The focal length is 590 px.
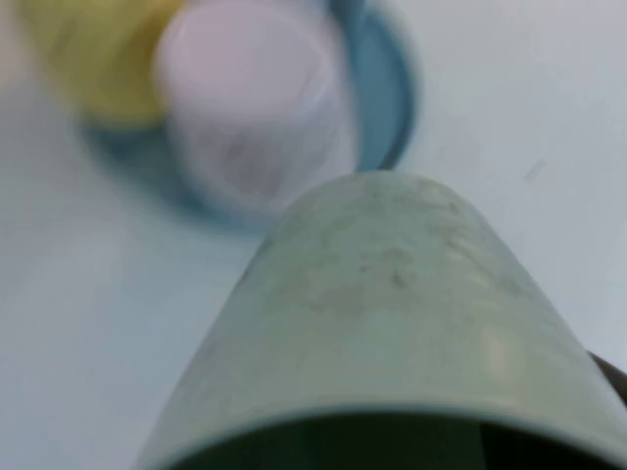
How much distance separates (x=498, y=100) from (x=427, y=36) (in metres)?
0.060

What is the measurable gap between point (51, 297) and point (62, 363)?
37mm

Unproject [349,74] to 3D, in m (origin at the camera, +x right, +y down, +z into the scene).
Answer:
(0.024, -0.102, 0.359)

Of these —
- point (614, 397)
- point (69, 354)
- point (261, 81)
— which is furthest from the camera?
point (69, 354)

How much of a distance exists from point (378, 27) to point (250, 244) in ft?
0.519

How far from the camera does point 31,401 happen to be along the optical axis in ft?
1.070

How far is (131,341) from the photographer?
0.328 metres

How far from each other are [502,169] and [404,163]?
0.060 m

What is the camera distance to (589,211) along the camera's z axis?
35.8 centimetres

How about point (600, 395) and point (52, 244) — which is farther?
point (52, 244)

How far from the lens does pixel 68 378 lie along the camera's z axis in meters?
0.326

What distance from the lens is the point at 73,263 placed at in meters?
0.332

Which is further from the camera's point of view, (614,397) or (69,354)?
(69,354)

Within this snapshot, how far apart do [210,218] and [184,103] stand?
131 mm

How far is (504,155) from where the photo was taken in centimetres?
36.1

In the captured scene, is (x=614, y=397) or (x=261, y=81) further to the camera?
(x=261, y=81)

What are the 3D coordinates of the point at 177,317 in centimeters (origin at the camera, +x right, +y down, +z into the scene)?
(-7.4, 4.2, 33.1)

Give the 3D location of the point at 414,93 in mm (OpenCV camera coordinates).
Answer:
(64, -92, 363)

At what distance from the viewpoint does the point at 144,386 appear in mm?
326

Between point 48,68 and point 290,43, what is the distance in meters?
0.120

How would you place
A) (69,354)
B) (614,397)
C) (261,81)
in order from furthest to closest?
(69,354) → (261,81) → (614,397)

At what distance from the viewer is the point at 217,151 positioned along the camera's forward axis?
0.238 meters

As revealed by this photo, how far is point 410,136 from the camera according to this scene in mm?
359
